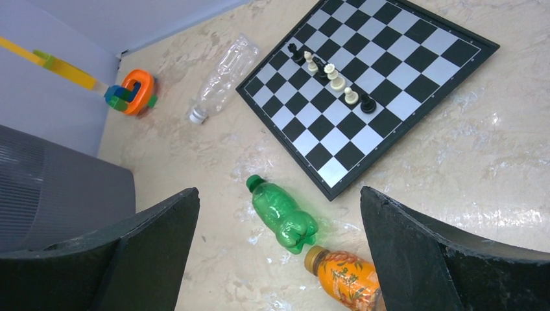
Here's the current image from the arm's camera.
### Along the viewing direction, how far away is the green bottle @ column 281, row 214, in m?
0.414 m.

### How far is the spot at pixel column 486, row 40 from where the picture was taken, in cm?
38.6 cm.

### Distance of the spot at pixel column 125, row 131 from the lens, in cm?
77.4 cm.

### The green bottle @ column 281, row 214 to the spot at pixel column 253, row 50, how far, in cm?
34.5 cm.

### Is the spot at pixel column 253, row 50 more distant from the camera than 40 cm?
Yes.

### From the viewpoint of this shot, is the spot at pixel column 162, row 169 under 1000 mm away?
Yes.

